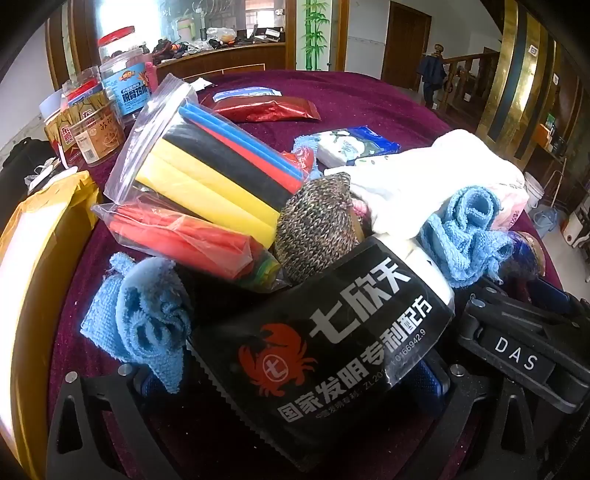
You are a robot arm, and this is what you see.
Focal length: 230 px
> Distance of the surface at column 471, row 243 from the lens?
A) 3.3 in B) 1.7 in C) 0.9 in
A
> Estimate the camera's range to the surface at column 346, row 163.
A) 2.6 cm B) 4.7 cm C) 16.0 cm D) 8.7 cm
C
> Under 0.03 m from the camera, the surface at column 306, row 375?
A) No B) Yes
A
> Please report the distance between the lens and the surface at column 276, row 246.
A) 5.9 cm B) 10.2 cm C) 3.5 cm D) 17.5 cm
B
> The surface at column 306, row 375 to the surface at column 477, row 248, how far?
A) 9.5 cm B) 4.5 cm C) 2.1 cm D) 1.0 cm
A
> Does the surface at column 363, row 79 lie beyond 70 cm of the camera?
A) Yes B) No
B
